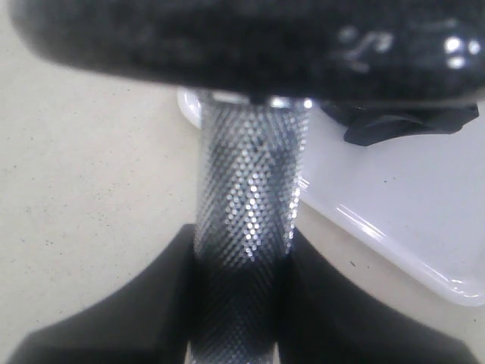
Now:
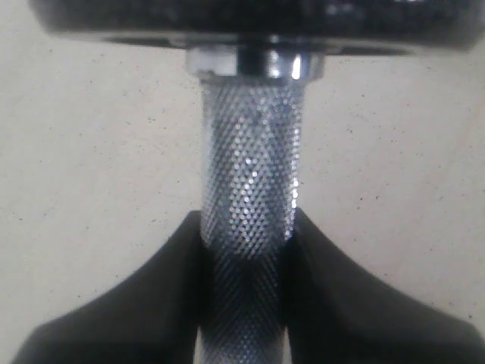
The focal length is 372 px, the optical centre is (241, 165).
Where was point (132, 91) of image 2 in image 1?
[32, 197]
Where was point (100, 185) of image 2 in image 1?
out of view
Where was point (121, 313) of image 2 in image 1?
on the gripper
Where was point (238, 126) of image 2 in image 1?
moved
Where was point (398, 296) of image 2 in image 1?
on the gripper
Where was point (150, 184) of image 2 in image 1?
[30, 300]
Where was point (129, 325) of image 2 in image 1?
on the gripper
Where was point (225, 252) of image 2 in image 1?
moved
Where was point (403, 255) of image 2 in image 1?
out of view
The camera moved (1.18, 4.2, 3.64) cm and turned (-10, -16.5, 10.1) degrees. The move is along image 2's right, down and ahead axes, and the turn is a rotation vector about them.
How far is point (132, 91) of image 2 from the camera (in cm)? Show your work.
Match in image 1: (32, 197)
Lens distortion: small
Corrected for the turn = (32, 197) rotated by (10, 16.5, -10.1) degrees = (159, 155)
Shift in y = 155 - 91 = 64 px
Pixels from centre = 155 - 165 = -10 px
Depth = (focal length × move down - pixels from centre × move ahead) / shift = (372 × 4.2 - (-10) × 3.64) / 64 = (1562.4 - (-36.4)) / 64 = 1598.8 / 64 = 25.0 cm
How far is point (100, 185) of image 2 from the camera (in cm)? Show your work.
Match in image 1: out of view, so can't triangulate
Estimated depth ≈ 24.0 cm
